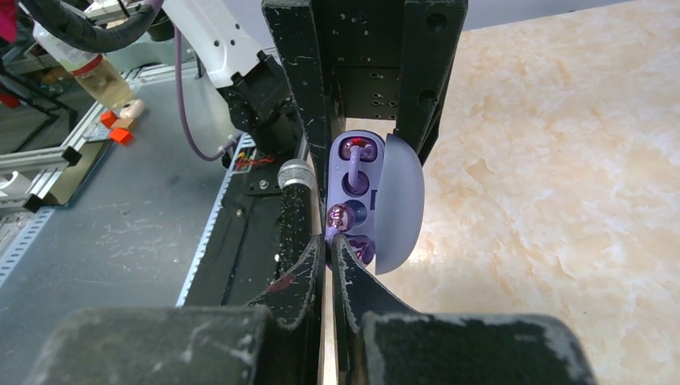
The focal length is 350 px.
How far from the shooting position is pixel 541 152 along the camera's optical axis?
0.428 m

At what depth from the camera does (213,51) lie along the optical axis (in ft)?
1.322

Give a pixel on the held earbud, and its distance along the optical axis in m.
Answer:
(337, 217), 0.149 m

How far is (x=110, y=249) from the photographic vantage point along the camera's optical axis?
523 millimetres

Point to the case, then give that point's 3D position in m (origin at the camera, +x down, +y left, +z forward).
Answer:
[357, 184], at (-0.005, -0.008, 0.159)

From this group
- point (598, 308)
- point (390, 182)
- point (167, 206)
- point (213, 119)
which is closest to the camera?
point (390, 182)

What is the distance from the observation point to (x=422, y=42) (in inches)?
5.22

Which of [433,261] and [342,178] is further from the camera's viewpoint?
[433,261]

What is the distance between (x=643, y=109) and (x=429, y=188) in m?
0.282

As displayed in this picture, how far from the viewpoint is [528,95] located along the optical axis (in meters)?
0.490

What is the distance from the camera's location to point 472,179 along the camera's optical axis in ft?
1.420

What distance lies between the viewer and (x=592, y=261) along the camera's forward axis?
0.339 metres

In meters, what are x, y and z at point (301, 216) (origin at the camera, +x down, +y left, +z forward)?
(0.026, 0.047, 0.428)

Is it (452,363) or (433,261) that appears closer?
(452,363)

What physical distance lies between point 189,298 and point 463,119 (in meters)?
0.441

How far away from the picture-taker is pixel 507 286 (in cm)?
34.7

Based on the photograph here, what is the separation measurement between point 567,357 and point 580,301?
366 millimetres

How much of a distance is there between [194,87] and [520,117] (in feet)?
2.109

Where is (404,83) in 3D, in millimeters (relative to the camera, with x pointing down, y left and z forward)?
(-47, -27, 146)
